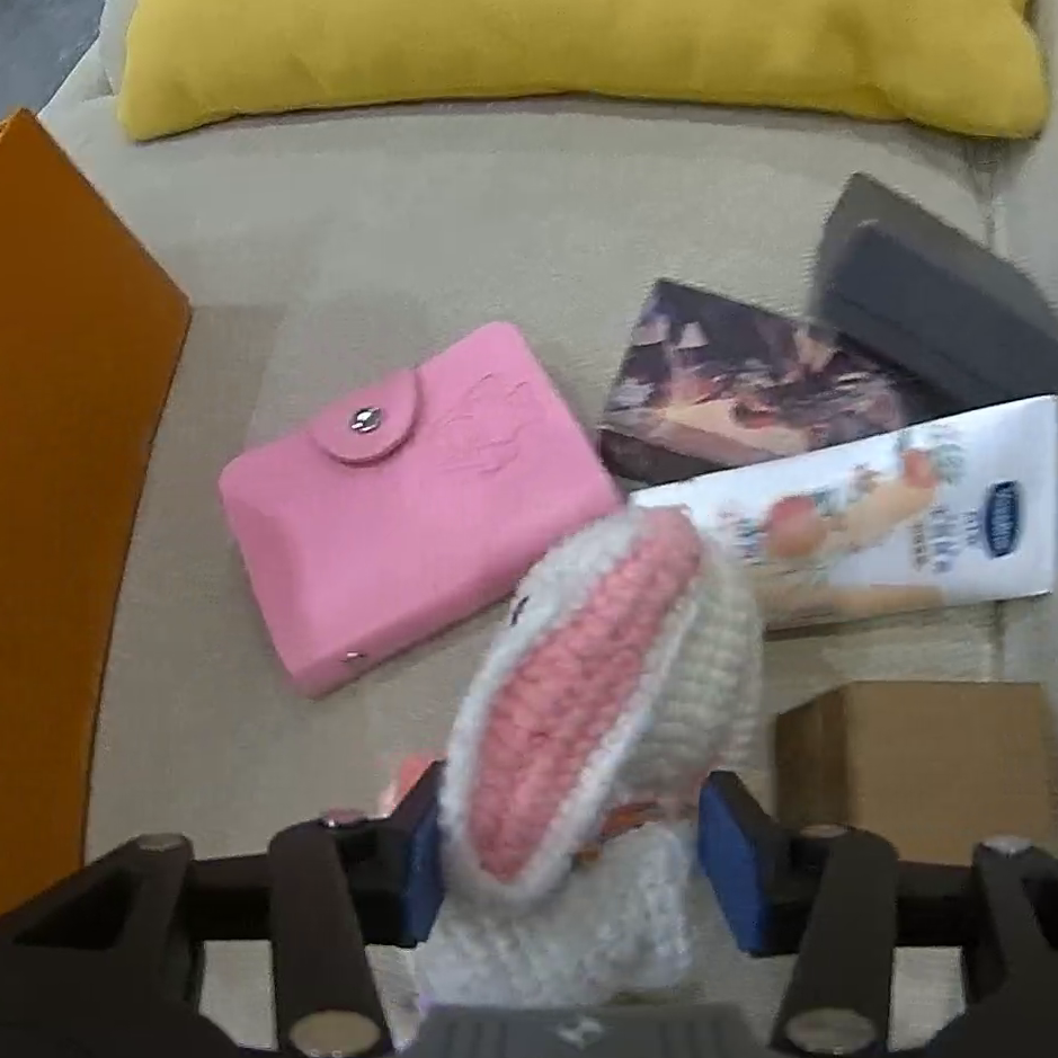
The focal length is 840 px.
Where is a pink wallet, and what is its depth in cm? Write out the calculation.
Position in the image: (417, 499)
Endpoints: (252, 591), (575, 415)
Span in pixels = √((575 − 252)² + (591 − 415)²) = 368 px
Real span ≈ 10.3 cm
Distance from the camera = focal length × real span / span in pixels = 840 × 10.3 / 368 = 23.5 cm
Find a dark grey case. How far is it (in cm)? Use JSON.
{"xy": [940, 304], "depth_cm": 20.6}
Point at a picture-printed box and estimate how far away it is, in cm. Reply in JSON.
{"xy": [746, 381], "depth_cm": 22.9}
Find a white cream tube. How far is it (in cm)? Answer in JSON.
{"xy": [916, 505], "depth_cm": 19.9}
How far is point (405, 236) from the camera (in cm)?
28.6
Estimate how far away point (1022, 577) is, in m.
0.209
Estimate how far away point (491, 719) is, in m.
0.127
